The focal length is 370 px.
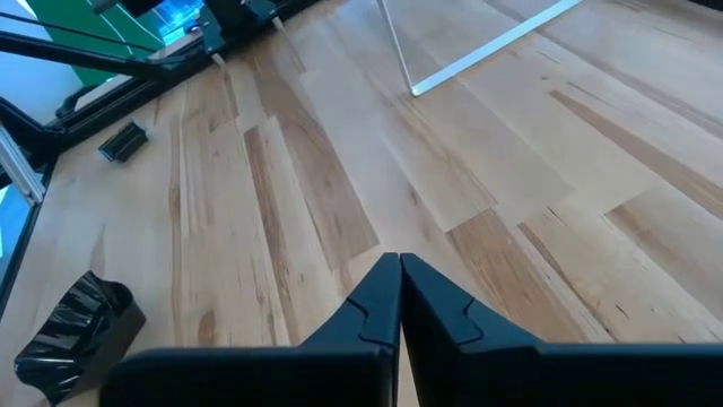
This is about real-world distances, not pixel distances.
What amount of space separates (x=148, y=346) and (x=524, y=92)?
1.245ft

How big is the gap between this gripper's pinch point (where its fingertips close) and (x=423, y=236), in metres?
0.159

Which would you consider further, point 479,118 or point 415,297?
point 479,118

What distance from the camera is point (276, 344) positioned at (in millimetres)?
259

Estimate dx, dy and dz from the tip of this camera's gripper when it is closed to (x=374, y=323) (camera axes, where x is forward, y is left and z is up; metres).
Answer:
(-0.045, 0.009, -0.002)

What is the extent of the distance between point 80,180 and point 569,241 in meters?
0.603

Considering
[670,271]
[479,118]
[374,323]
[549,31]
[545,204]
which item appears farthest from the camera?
[549,31]

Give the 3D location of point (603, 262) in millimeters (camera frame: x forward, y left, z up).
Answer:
(213, -138, -35)

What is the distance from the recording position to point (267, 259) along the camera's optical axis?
30.6 cm

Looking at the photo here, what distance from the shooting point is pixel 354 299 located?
0.075 metres

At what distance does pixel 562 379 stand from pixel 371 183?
0.280 metres

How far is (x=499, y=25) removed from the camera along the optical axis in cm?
37.2

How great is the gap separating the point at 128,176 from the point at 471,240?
17.41 inches

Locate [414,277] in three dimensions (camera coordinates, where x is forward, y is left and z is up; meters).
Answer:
(0.086, -0.011, -0.017)

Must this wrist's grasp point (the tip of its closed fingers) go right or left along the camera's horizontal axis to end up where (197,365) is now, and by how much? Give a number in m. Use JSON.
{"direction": "left", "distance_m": 0.027}

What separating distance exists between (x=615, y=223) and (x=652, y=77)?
133 millimetres

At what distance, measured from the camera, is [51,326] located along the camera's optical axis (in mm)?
302

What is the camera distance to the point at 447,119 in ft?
1.061

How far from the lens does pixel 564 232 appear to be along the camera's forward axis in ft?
0.760

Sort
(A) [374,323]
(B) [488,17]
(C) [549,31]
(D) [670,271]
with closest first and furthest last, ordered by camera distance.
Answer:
(A) [374,323] < (D) [670,271] < (C) [549,31] < (B) [488,17]

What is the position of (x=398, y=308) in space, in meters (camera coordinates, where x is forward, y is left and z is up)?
(0.073, -0.006, -0.021)

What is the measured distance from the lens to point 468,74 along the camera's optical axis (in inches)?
13.66

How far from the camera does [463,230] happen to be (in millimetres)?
258

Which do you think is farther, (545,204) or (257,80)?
(257,80)

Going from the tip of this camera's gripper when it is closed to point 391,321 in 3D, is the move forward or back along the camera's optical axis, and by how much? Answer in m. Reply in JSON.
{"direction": "back", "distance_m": 0.044}

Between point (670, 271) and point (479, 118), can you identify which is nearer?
point (670, 271)

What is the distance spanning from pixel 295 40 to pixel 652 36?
0.413 m
